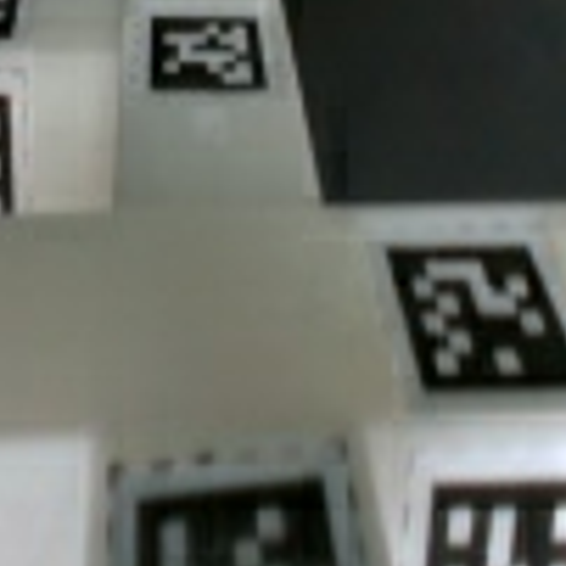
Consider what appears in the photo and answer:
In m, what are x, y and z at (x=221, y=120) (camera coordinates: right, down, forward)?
(-0.010, -0.015, 0.141)

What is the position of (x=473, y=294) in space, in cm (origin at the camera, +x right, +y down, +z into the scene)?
(2.3, 0.1, 11.0)

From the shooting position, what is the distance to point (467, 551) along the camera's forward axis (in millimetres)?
104

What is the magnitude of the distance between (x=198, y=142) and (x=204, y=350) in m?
0.040

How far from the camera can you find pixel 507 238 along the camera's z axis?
4.59 inches

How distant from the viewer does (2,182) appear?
16.2 cm

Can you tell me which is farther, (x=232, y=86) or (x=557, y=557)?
(x=232, y=86)

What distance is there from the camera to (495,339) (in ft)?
0.350

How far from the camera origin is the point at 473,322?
0.108 m

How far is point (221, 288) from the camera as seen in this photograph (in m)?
0.107

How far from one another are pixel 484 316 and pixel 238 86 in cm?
5.4

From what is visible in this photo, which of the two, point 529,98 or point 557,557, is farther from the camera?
point 529,98

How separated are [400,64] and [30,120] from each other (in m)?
0.085

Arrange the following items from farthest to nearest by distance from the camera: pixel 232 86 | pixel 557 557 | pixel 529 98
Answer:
1. pixel 529 98
2. pixel 232 86
3. pixel 557 557

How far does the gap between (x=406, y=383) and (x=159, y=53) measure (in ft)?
0.223

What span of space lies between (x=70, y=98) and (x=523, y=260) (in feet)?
0.277

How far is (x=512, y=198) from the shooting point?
0.214 metres

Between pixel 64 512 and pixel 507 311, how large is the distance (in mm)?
54

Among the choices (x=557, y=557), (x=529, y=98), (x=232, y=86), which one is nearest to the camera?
(x=557, y=557)

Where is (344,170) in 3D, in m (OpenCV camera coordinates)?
(0.014, -0.015, 0.207)

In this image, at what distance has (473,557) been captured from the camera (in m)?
0.104

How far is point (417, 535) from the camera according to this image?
10.2 centimetres
